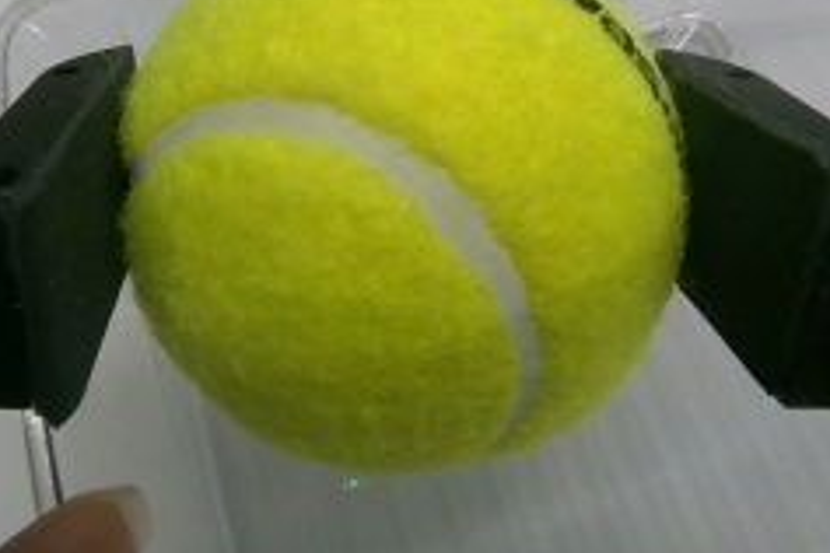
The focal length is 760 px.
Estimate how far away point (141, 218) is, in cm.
9.2
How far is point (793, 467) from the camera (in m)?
0.153
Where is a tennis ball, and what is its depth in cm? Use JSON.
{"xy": [400, 218], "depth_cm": 7.7}
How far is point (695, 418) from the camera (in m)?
0.157
